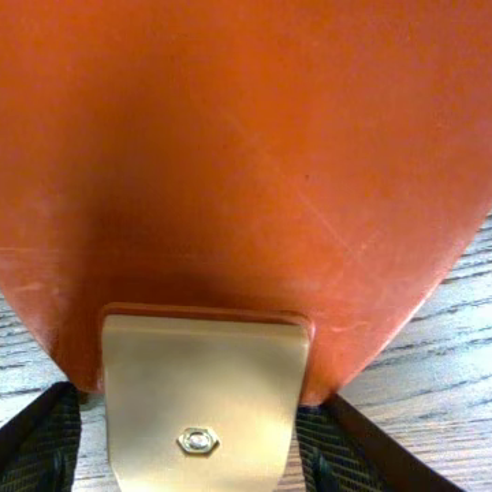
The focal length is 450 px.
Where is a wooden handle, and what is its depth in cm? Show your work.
Pixel: (205, 410)
Opposite edges: (104, 397), (299, 397)
Size in pixels = 299 - 104 = 195 px
Real size ≈ 3.4 cm
Distance from the camera = focal length · real size / size in pixels = 450 · 3.4 / 195 = 7.8 cm
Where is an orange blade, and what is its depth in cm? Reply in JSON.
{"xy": [231, 164], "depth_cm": 6.7}
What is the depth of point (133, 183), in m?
0.069
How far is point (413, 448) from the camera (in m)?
0.101
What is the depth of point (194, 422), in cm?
7.9
